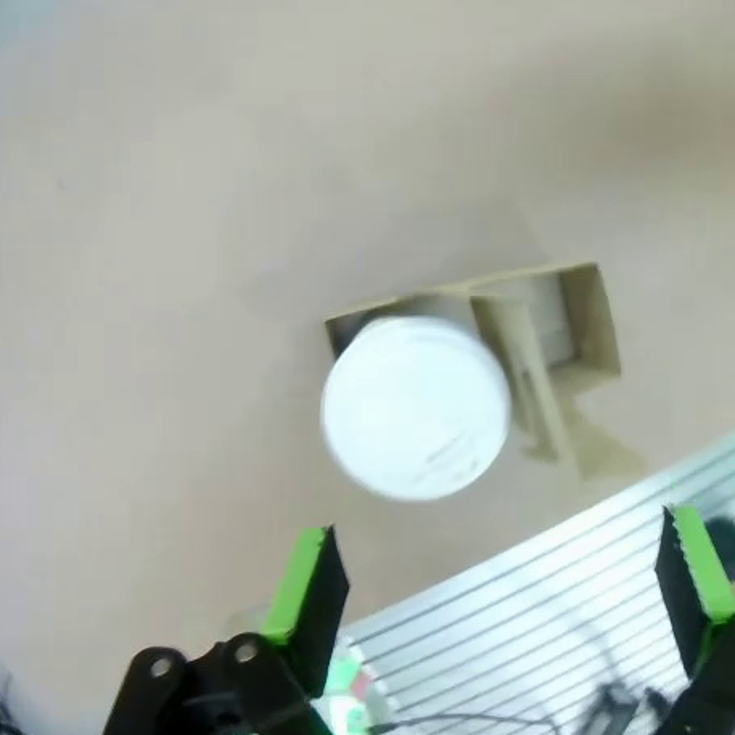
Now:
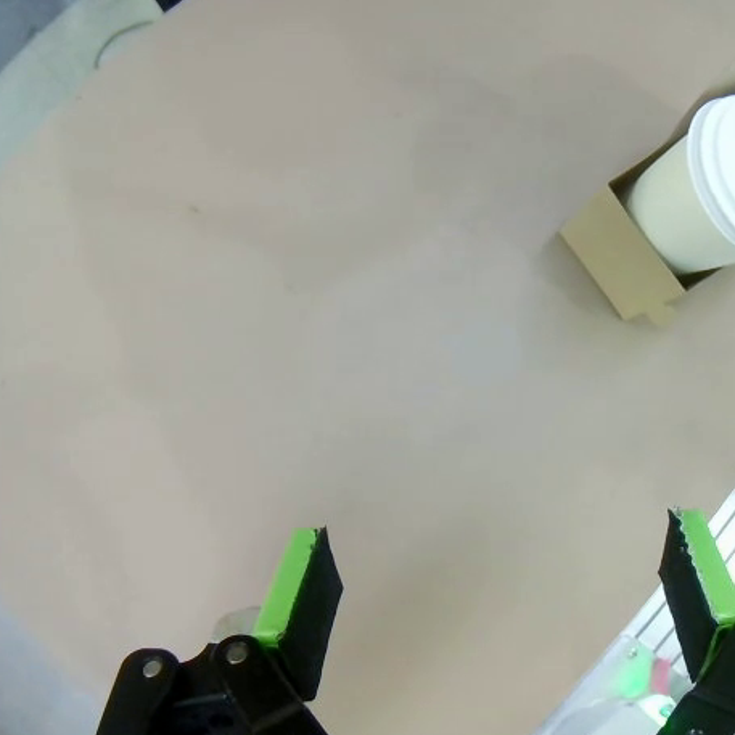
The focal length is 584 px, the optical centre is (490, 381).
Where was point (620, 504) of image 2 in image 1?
hidden
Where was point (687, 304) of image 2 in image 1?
hidden
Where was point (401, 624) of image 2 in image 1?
[119, 568]
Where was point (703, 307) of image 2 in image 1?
hidden
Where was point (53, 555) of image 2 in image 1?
out of view
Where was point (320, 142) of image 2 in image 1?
[174, 155]
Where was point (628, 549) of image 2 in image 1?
hidden
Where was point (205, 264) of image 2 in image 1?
[55, 237]
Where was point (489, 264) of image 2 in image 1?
[270, 320]
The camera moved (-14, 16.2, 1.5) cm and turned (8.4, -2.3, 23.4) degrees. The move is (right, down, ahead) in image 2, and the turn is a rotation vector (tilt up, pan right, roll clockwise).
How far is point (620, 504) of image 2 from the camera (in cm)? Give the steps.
Match in image 1: hidden, so can't triangulate
Estimated depth ≈ 41.0 cm
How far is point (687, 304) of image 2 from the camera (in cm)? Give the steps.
Match in image 1: hidden, so can't triangulate
Estimated depth ≈ 43.5 cm
